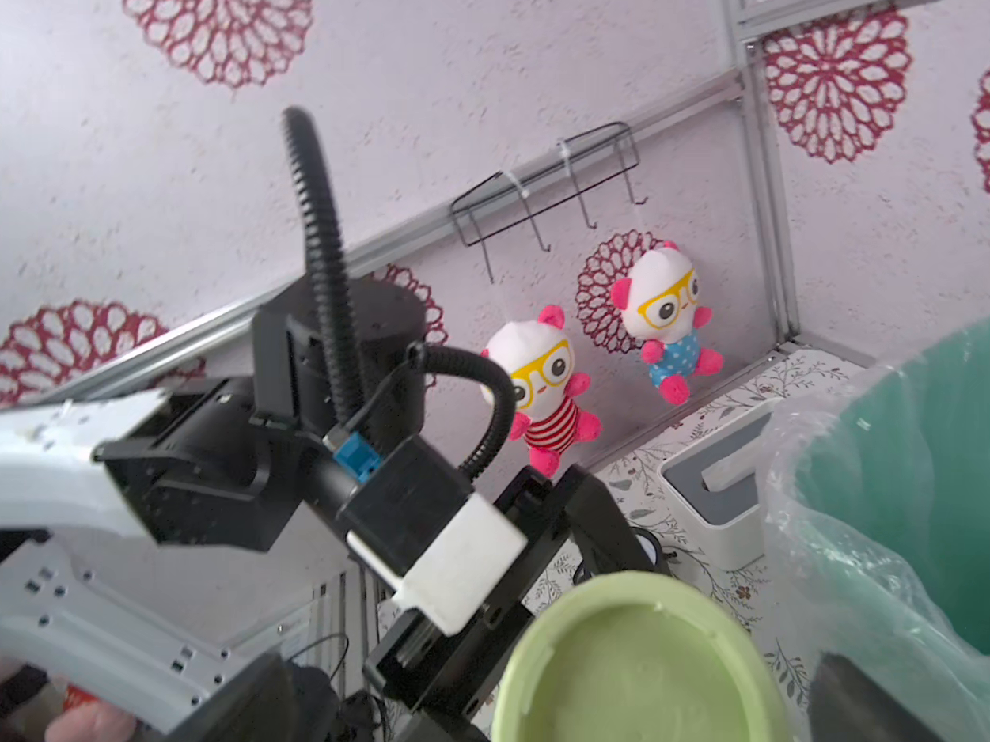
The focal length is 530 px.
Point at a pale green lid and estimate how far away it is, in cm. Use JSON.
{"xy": [640, 734], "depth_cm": 13.7}
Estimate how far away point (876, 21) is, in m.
0.548
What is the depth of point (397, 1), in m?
0.565
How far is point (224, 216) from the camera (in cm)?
57.5
